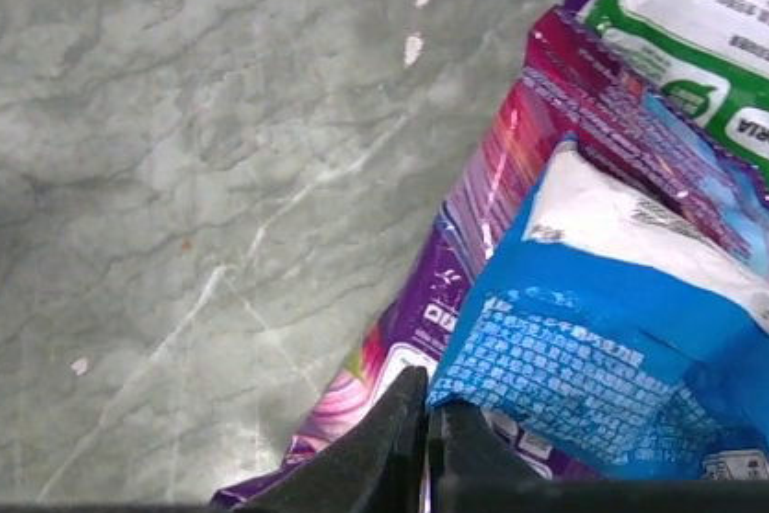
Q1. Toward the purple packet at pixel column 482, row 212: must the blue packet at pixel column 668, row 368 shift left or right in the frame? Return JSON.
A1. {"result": "left"}

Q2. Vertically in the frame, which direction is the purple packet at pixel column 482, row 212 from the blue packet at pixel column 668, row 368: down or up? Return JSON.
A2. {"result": "up"}

